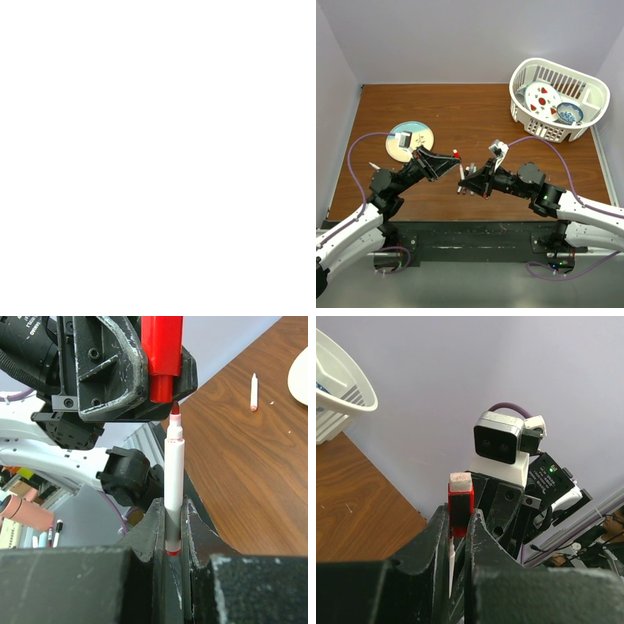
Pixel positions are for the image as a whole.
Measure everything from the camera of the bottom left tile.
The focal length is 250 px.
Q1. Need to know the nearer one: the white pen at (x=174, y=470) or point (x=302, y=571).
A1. point (x=302, y=571)

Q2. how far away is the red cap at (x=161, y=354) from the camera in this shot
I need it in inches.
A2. 3.6

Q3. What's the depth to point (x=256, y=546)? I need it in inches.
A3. 13.8

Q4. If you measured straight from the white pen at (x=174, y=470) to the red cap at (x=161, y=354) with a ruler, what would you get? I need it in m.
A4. 0.049

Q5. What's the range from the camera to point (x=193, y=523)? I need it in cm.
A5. 10.0

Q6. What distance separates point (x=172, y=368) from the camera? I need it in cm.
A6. 9.5

